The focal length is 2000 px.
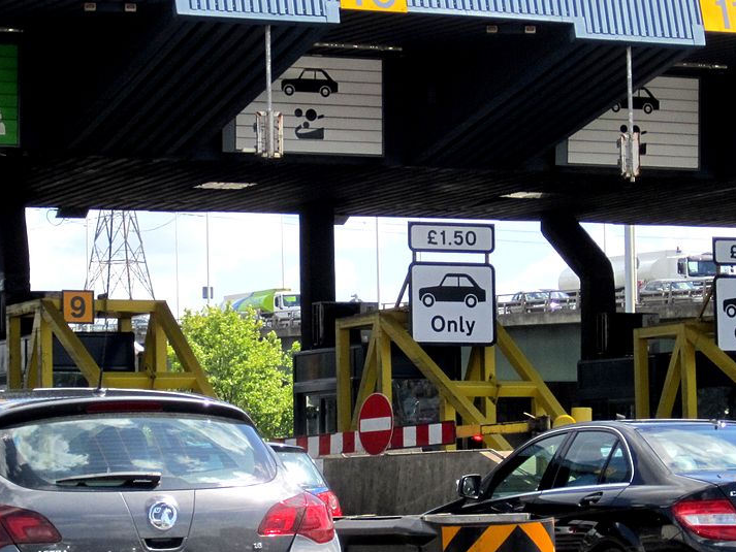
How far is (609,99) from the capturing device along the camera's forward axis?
28464 millimetres

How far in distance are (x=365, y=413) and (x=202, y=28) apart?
5.57 m

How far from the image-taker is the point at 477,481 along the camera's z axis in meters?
13.1

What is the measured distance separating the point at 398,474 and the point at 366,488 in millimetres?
883

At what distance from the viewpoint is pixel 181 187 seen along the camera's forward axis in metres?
31.9

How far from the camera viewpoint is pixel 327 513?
8007mm

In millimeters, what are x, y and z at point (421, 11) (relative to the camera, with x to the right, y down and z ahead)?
(673, -3314, 25187)

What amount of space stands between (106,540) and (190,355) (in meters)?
20.6

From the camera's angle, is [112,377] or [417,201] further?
[417,201]

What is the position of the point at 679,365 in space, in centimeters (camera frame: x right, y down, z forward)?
(452, 130, 2905)

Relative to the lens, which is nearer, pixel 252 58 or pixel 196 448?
pixel 196 448

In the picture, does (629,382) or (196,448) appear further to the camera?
(629,382)

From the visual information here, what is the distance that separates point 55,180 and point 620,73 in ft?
29.3

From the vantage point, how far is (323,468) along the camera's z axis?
25188mm

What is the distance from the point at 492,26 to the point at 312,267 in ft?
23.7

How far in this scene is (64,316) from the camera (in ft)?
88.4

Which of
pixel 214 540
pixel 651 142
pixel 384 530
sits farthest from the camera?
pixel 651 142

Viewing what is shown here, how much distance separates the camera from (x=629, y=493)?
12.2 metres

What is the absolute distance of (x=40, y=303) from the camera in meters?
27.2

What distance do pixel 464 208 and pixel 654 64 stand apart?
8603mm

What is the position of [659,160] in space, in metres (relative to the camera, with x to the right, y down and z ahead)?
(4.41, -1.75, 30.42)

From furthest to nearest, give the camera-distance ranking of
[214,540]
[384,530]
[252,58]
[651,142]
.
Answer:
[651,142]
[252,58]
[384,530]
[214,540]

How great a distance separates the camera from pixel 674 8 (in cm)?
2659
